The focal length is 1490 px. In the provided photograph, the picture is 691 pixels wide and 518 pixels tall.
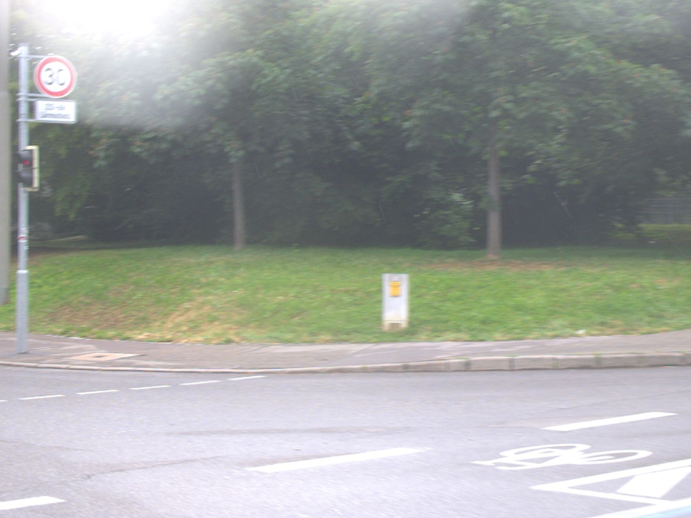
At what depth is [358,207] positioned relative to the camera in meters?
33.2

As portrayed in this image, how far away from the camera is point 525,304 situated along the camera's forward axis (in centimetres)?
2242

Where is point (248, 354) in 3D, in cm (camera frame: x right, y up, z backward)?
(-136, -132, -2086)

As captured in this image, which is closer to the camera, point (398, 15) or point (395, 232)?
point (398, 15)

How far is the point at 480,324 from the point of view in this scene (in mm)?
21766

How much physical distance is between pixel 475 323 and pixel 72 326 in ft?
25.5

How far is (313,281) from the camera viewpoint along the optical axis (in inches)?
979

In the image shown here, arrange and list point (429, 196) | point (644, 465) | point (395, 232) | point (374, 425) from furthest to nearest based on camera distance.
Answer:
1. point (395, 232)
2. point (429, 196)
3. point (374, 425)
4. point (644, 465)

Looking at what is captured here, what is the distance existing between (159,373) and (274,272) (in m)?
7.92

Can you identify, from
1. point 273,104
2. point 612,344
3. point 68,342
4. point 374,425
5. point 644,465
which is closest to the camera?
point 644,465

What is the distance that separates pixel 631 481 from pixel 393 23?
1700cm

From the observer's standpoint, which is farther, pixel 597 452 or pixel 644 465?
pixel 597 452

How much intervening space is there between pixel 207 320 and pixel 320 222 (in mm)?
10160

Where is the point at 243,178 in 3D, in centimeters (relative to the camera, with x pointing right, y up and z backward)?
(-231, 180, -3376)

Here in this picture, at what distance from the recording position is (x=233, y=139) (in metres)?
29.3

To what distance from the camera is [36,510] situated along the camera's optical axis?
349 inches

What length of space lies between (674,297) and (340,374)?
700 centimetres

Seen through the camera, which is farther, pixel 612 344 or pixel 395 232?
pixel 395 232

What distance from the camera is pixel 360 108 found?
3097 cm

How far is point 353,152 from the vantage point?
33.5 metres

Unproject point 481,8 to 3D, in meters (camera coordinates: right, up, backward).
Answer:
(2.30, 4.21, -25.21)

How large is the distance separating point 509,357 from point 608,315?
3.92 metres

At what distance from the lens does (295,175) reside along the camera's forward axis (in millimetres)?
33223
